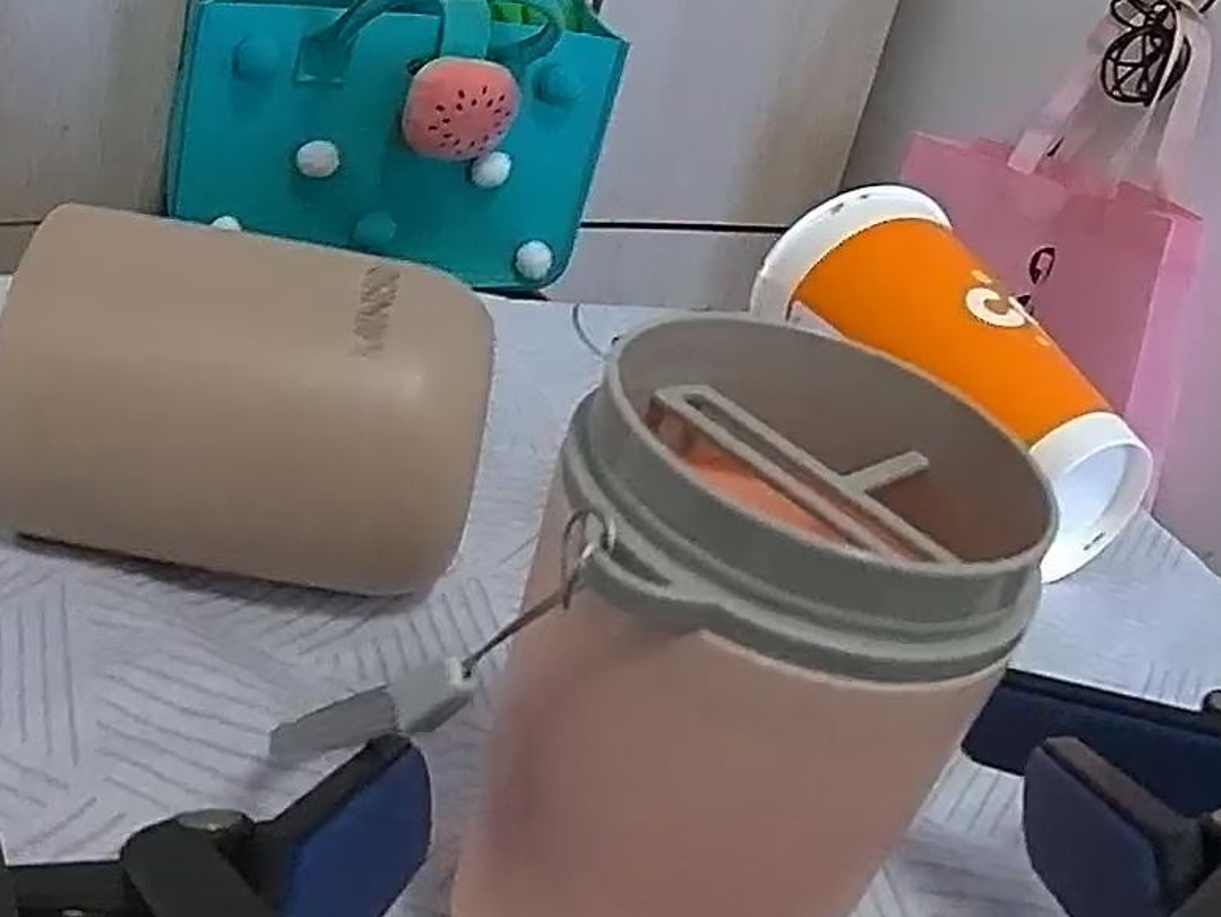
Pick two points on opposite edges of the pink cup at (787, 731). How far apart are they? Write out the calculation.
Real span ≈ 5.5 cm
Edge pixels: (509, 650), (941, 776)
Apparent span = √((941 − 509)² + (776 − 650)²) = 450 px
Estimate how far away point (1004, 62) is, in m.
1.058
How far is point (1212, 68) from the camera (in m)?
0.863
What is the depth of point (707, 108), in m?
1.088
